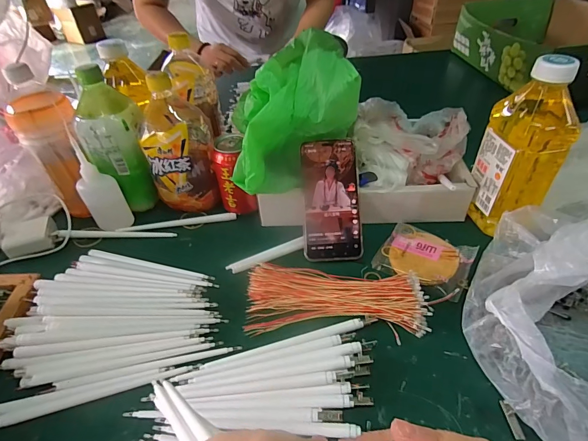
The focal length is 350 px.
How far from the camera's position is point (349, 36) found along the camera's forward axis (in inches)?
94.43

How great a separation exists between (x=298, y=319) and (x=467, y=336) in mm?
184

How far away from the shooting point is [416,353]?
37.1 cm

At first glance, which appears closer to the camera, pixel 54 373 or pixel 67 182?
pixel 54 373

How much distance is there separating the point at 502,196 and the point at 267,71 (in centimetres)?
32.9

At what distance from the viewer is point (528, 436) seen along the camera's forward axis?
12.03 inches

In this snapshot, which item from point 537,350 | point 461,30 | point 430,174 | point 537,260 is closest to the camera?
point 537,350

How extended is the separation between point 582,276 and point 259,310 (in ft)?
1.079

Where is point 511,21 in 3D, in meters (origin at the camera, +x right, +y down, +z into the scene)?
(0.640, -0.584, 1.027)

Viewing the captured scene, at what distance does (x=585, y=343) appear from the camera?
0.368m

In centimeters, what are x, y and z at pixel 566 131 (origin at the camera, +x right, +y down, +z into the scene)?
(30.6, -10.0, 39.3)

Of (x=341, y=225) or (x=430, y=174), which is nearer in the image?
(x=341, y=225)

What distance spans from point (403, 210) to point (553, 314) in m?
0.210

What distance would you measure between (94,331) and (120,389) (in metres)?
0.072

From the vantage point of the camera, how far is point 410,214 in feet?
1.658

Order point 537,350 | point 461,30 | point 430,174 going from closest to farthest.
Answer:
point 537,350, point 430,174, point 461,30

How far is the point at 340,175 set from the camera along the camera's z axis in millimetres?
474

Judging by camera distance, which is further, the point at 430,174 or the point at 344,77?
the point at 430,174

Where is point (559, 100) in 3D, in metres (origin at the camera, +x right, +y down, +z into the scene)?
(0.292, -0.132, 0.384)

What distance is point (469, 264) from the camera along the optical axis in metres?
0.443

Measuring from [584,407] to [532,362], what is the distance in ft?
0.145

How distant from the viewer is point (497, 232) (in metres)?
0.459

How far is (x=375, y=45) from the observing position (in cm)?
244.1
